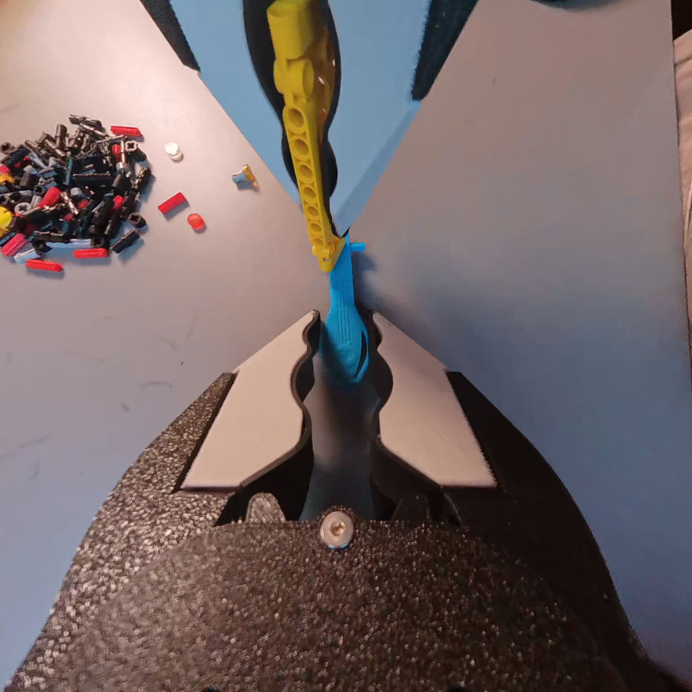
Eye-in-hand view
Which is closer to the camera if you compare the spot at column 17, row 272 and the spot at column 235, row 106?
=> spot at column 235, row 106
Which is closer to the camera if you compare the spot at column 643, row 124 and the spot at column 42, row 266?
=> spot at column 42, row 266
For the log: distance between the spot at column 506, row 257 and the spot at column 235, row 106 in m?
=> 0.146
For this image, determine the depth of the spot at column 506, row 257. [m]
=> 0.163
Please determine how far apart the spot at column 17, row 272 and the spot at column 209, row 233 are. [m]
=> 0.104
